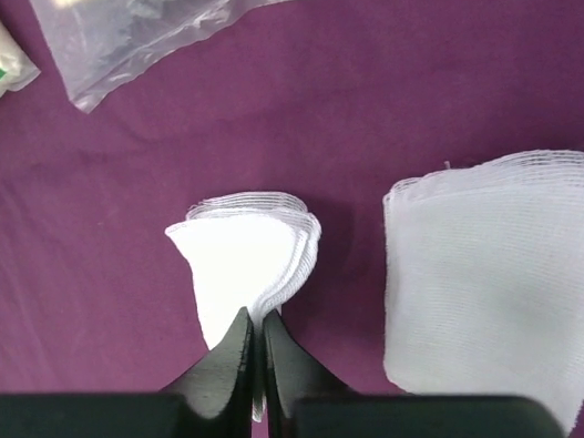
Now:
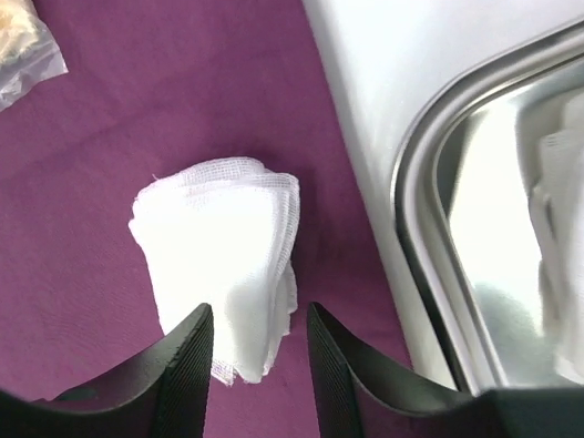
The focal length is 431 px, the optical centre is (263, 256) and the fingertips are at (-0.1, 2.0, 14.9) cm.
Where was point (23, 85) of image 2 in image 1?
[233, 12]
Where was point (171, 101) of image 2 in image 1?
[476, 60]
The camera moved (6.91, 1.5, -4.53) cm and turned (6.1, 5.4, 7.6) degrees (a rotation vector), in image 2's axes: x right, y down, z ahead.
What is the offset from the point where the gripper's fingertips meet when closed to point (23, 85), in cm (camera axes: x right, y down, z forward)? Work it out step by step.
Same point in image 1: (233, 12)
Lens distortion: small
Corrected for the turn = (233, 12) rotated by (-6.1, -5.4, -7.6) degrees = (166, 75)
Disparity in x = 166 - 23 = 143 px
Pixels from centre = 166 - 263 = -97 px
Depth = (focal length × move right - pixels from centre × move ahead) / disparity = (431 × 6.91 - (-97) × (-4.53)) / 143 = (2978.21 - 439.41) / 143 = 2538.8 / 143 = 17.8 cm
Right of the camera = (x - centre x) × depth / focal length = (23 - 263) × 17.8 / 431 = -9.9 cm
Down from the camera = (y - centre y) × depth / focal length = (85 - 256) × 17.8 / 431 = -7.1 cm
Offset = (right, down, depth) - fingertips = (-9.9, -7.1, 17.8) - (-0.1, 2.0, 14.9) = (-9.8, -9.1, 2.9) cm
If I closed now, would that point be between the fingertips? no
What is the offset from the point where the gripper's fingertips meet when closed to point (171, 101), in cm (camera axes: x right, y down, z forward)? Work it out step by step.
Same point in image 1: (476, 60)
Lens distortion: small
Corrected for the turn = (476, 60) rotated by (-6.1, -5.4, -7.6) degrees = (398, 98)
Disparity in x = 398 - 171 = 227 px
Pixels from centre = 398 - 263 = 135 px
Depth = (focal length × move right - pixels from centre × move ahead) / disparity = (431 × 6.91 - 135 × (-4.53)) / 227 = (2978.21 - (-611.55)) / 227 = 3589.76 / 227 = 15.8 cm
Right of the camera = (x - centre x) × depth / focal length = (171 - 263) × 15.8 / 431 = -3.4 cm
Down from the camera = (y - centre y) × depth / focal length = (101 - 256) × 15.8 / 431 = -5.7 cm
Offset = (right, down, depth) - fingertips = (-3.4, -5.7, 15.8) - (-0.1, 2.0, 14.9) = (-3.3, -7.7, 0.9) cm
If I closed now, would that point be between the fingertips? no
